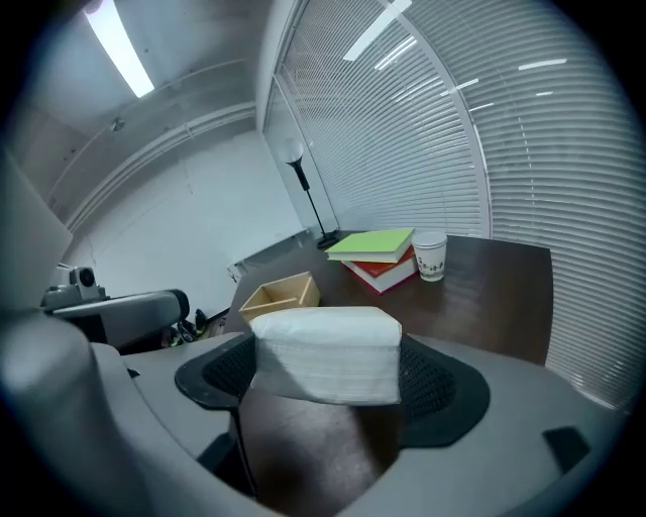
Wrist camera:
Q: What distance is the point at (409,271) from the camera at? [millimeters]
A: 333 millimeters
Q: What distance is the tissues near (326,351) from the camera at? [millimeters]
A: 70 millimeters
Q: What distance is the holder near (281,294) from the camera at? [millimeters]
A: 417 millimeters
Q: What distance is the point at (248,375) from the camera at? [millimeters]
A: 68 millimeters
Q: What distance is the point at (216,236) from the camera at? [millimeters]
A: 1956 millimeters
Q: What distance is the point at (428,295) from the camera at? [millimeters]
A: 265 millimeters
